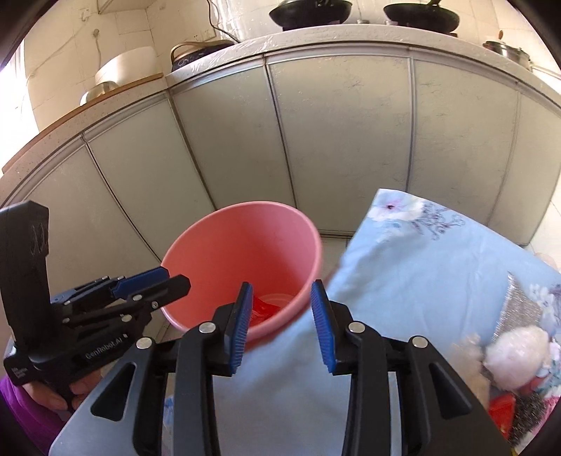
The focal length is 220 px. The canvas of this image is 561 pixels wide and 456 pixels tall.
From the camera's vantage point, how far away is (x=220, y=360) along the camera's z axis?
0.064m

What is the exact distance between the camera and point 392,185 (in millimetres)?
625

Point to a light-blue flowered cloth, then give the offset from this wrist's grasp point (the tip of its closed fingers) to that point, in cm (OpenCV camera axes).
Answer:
(420, 273), offset (15.3, 1.1, 7.0)

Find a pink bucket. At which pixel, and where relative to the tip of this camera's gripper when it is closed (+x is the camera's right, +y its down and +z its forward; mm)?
[245, 246], offset (-66, -10, 254)

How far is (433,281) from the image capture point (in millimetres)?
189

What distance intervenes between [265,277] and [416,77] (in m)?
0.629

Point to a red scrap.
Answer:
(501, 413)

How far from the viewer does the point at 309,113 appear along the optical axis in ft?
1.804

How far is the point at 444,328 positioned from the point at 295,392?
0.500 feet

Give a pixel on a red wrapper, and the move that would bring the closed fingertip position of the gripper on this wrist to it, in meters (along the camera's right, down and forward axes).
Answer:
(263, 305), offset (-0.040, 0.120, 0.306)

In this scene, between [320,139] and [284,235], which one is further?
[320,139]

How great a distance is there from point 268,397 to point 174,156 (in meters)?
0.778

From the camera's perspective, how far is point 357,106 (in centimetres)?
49.3

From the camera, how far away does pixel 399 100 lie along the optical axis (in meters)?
0.438

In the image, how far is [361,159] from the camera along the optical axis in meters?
0.602

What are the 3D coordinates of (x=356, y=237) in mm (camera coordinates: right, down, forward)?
(96, 8, 265)

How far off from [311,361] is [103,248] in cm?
60.2

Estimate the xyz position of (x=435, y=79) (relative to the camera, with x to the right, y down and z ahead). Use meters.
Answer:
(0.405, -0.400, 0.348)

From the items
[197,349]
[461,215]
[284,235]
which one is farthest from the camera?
[284,235]

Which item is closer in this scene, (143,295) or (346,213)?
(143,295)

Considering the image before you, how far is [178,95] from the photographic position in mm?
593
